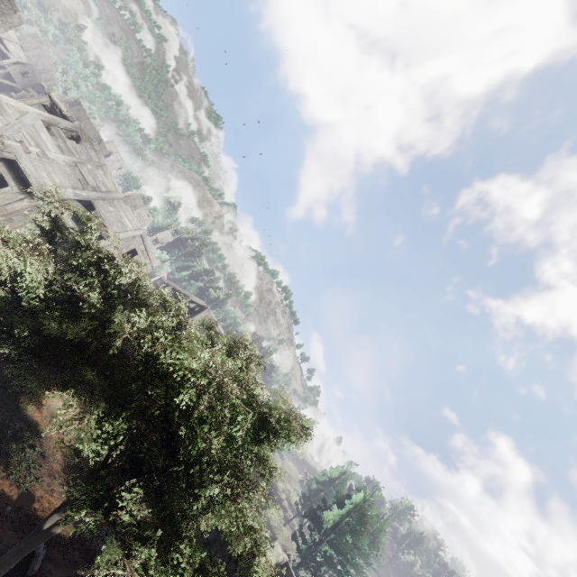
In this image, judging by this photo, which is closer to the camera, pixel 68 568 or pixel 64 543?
pixel 68 568

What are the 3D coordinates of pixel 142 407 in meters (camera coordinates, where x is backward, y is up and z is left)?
(-6.80, -2.82, 3.43)

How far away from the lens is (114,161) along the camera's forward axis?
2869 inches

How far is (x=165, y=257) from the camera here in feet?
226

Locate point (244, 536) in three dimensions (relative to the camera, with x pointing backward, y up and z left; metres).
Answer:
(-5.69, -4.90, 0.86)

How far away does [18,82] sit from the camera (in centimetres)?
4184

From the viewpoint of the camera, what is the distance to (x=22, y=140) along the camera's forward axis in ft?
43.5

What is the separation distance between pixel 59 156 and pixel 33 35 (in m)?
86.3

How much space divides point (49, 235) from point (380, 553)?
3986cm

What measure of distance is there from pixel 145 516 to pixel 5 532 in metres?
5.61

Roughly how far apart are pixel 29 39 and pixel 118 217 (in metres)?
86.6

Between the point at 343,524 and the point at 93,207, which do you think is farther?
the point at 343,524

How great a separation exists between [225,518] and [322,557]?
2268 cm

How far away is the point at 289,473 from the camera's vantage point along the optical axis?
68.9 meters

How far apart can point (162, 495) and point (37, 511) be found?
6.43 meters

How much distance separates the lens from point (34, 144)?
13734 millimetres

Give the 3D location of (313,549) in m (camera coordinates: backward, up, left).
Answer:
(-22.31, -20.19, -1.92)

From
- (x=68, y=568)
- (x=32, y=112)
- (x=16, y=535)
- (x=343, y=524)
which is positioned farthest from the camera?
(x=343, y=524)

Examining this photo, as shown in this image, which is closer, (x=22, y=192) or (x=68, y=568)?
(x=68, y=568)

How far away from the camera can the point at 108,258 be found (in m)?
9.12

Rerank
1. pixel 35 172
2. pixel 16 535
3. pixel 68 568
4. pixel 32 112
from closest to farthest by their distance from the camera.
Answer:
1. pixel 16 535
2. pixel 68 568
3. pixel 35 172
4. pixel 32 112

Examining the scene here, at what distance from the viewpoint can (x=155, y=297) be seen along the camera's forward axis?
37.5 ft

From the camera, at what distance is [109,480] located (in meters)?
6.57
